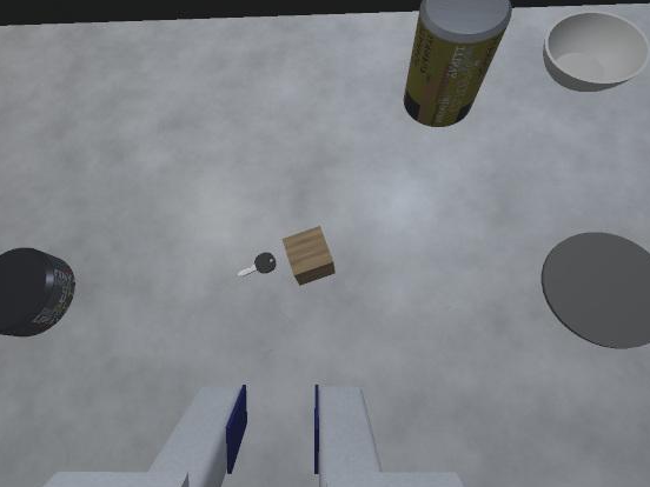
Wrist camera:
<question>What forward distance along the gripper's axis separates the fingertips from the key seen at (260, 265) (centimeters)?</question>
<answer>24.5 cm</answer>
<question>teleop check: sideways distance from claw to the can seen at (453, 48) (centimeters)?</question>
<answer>right: 12.5 cm</answer>
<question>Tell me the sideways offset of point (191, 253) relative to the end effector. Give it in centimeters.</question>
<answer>left: 11.9 cm</answer>
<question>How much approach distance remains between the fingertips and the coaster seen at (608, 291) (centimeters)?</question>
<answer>20.0 cm</answer>
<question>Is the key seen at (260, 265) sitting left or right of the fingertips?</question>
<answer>left</answer>
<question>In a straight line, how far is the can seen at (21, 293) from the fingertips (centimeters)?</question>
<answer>34.7 cm</answer>
